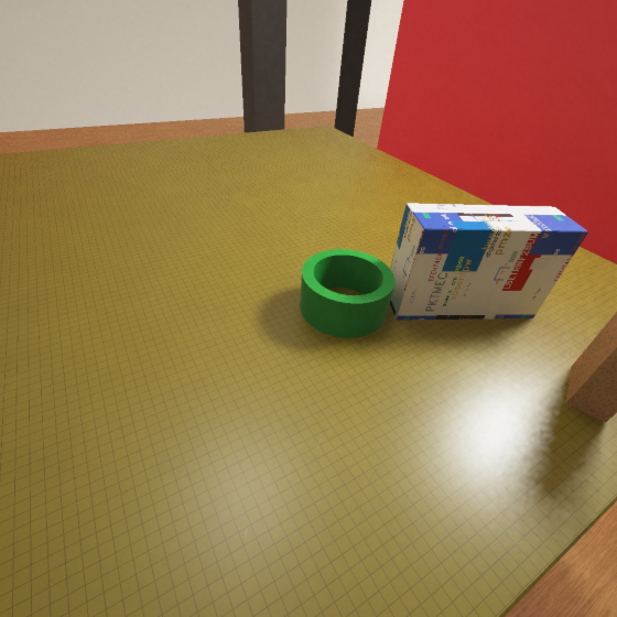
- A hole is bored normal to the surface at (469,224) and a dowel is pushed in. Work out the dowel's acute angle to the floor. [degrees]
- around 89°
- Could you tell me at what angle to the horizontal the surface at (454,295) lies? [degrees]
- around 90°
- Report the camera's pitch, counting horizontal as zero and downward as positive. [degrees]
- around 40°
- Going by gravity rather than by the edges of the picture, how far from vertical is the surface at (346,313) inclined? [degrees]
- around 0°
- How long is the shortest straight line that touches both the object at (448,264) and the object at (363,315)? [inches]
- around 0.3 inches
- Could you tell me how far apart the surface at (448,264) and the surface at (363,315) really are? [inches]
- around 4.0 inches
